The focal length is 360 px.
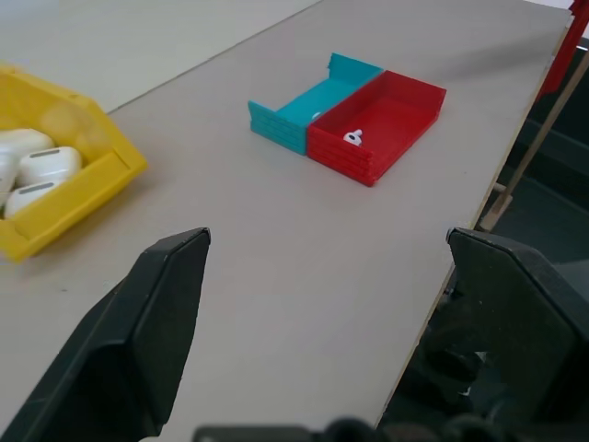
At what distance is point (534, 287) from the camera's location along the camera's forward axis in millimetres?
69

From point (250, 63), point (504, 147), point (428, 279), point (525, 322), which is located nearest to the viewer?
point (525, 322)

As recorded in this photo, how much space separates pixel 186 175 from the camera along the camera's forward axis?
325mm

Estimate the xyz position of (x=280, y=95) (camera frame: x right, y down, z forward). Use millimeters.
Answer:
(-18, -147, 418)

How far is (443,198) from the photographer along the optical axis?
11.97 inches

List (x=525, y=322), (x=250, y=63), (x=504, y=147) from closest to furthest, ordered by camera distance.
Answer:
(x=525, y=322), (x=504, y=147), (x=250, y=63)

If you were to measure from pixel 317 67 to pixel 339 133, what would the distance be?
0.153 m

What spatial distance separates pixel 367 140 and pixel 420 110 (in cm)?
8.6

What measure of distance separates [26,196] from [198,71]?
27.3 cm

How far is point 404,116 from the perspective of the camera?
1.246 ft

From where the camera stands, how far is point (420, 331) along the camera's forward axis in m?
0.230

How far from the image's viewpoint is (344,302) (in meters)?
0.242

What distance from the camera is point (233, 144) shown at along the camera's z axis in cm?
35.6

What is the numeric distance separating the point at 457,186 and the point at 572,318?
273mm

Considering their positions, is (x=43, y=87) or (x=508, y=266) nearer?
(x=508, y=266)

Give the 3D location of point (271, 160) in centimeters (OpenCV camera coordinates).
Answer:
(-2.3, -5.7, 33.8)

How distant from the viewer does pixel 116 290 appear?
0.237ft

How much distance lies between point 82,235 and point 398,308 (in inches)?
9.54

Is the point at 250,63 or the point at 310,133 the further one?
the point at 250,63

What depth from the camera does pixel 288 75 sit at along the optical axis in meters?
0.451

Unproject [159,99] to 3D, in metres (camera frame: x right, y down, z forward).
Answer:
(-0.159, -0.143, 0.417)

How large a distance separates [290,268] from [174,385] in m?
0.186

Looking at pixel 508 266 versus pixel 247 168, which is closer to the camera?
pixel 508 266
